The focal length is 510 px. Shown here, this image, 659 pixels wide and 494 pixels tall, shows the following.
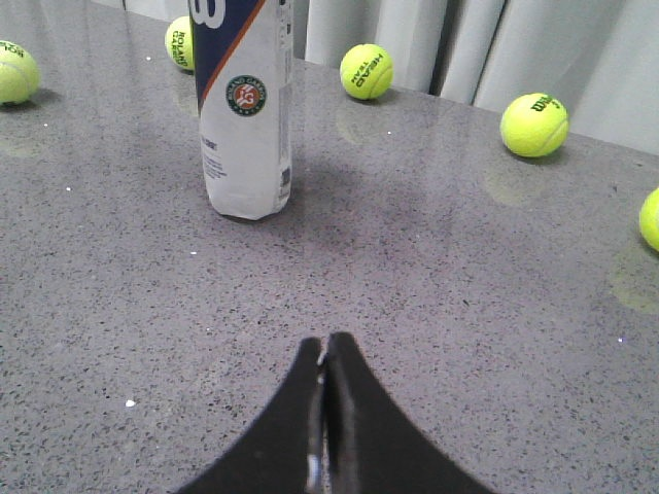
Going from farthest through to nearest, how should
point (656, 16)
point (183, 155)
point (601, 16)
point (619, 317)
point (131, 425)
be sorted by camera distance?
point (601, 16), point (656, 16), point (183, 155), point (619, 317), point (131, 425)

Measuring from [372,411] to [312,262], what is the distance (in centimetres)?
31.4

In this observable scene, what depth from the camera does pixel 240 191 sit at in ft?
1.33

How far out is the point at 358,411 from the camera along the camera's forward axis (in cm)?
8.1

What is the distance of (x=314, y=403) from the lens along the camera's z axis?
0.08 metres

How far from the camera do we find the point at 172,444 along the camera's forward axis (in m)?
0.27

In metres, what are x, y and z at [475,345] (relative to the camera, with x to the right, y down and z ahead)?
(0.101, 0.074, 0.344)

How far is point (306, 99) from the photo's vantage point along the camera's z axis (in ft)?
2.08

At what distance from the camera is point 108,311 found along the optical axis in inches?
13.39

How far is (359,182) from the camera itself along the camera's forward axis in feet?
1.62

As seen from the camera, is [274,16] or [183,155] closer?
[274,16]

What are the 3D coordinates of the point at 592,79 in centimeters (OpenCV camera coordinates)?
(32.2, -18.8, 61.8)

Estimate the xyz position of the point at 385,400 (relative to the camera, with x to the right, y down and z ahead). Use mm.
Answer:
(10, 28, 85)

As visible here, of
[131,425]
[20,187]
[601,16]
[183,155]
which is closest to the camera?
[131,425]

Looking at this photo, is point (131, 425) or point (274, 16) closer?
point (131, 425)

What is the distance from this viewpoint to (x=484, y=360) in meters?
0.33

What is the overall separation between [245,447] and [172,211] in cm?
38.0

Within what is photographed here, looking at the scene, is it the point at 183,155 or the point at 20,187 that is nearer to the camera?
the point at 20,187

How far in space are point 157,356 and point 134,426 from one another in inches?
1.84

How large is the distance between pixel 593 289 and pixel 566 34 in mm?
337

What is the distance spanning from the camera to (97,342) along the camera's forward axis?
1.050ft

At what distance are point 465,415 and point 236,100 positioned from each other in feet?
0.82
